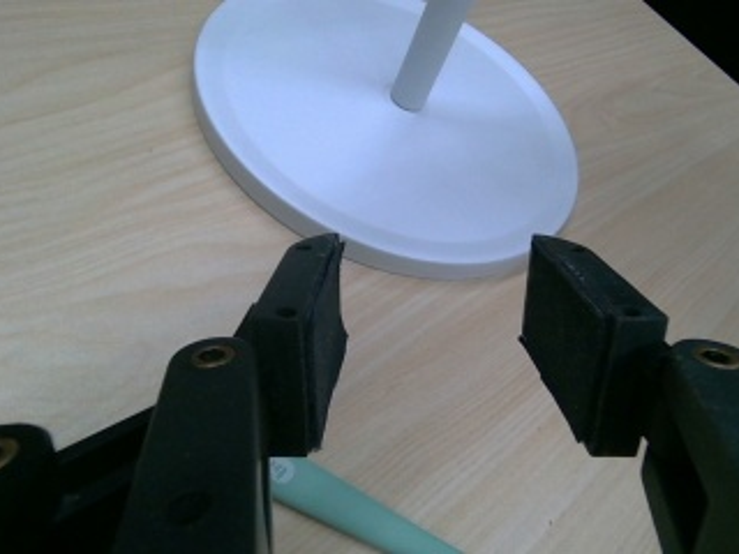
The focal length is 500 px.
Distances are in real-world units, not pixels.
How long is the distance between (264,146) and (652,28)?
44.3cm

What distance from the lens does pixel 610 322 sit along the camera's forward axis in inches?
2.96

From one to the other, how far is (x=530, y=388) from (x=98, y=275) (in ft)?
0.552

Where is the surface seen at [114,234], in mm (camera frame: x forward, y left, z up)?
(187, 92, 15)

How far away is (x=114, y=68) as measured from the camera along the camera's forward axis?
0.229 meters

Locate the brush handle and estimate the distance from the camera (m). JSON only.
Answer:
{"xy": [354, 515], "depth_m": 0.154}

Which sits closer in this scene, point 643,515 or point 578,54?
point 643,515

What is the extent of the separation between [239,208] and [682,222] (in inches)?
10.59

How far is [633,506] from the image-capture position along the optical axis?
0.190m

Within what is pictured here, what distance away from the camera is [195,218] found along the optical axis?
0.657 feet

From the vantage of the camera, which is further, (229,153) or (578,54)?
(578,54)

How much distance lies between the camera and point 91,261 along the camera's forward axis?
0.586ft

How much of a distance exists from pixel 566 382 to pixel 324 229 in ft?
0.432

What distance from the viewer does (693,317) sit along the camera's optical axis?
26.0 cm

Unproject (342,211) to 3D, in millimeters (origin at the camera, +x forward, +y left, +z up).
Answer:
(210, 11, 27)

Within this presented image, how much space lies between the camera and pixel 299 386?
0.265 ft

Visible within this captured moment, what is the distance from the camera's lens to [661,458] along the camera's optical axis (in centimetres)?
7.1

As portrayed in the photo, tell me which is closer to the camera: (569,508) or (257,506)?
(257,506)
